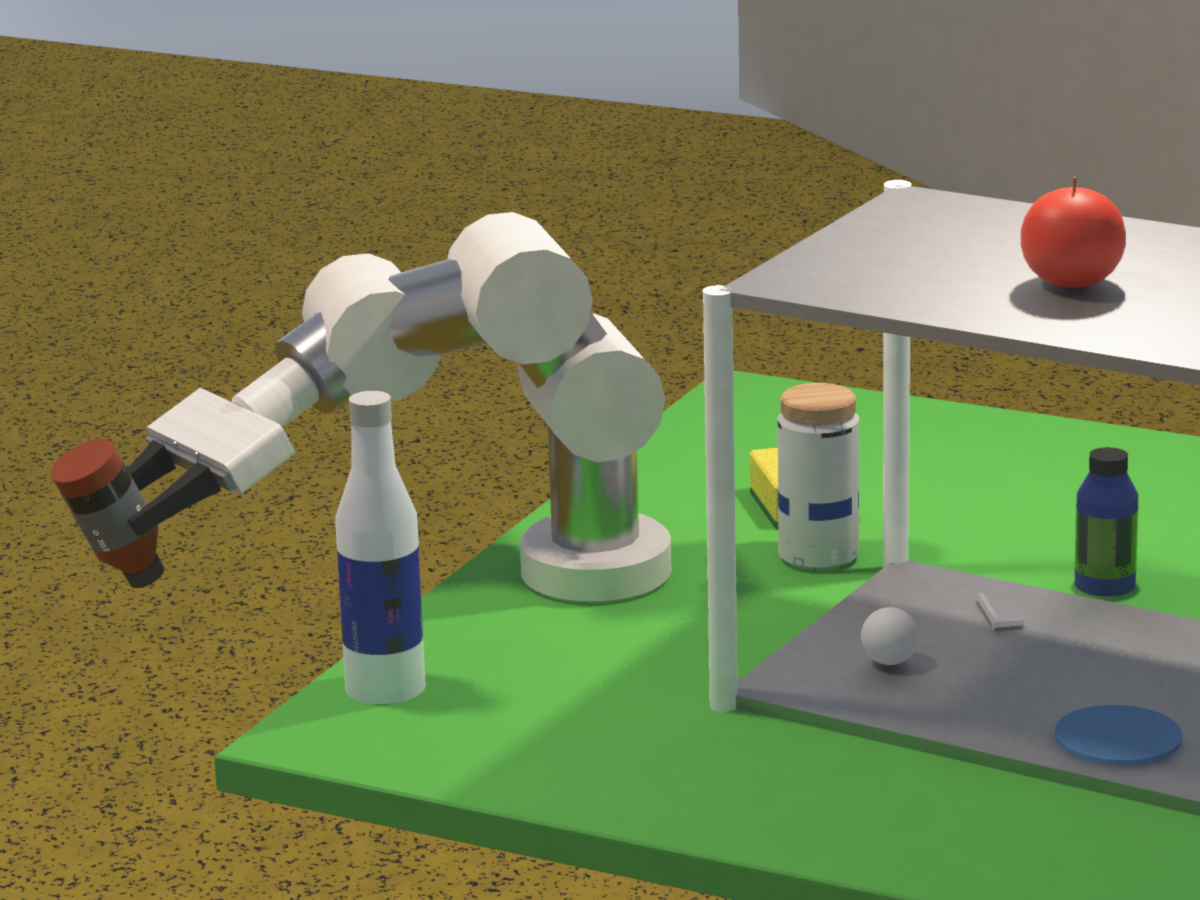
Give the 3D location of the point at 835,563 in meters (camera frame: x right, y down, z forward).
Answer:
(0.188, 0.091, 2.769)

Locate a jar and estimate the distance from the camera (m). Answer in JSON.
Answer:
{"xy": [818, 477], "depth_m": 2.740}

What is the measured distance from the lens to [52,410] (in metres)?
5.834

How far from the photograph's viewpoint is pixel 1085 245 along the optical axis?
2.377 m

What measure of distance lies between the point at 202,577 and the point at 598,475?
2.518 m

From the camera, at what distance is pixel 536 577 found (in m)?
2.740

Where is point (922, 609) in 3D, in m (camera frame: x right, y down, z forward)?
(0.249, 0.123, 2.675)

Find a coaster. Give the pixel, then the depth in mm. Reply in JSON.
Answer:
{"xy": [1118, 735], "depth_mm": 2452}

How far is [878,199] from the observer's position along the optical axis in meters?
2.621

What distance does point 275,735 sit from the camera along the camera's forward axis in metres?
2.522

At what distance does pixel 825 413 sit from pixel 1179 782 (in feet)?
1.562

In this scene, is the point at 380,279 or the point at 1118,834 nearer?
the point at 1118,834

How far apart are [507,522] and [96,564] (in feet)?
2.060

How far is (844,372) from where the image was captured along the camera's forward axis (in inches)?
232.47

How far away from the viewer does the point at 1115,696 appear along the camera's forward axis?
2521 mm

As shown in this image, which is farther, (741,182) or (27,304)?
(741,182)

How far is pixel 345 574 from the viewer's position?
2.541 metres

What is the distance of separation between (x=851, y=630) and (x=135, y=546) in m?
0.549

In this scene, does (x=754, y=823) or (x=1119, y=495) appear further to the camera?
(x=1119, y=495)
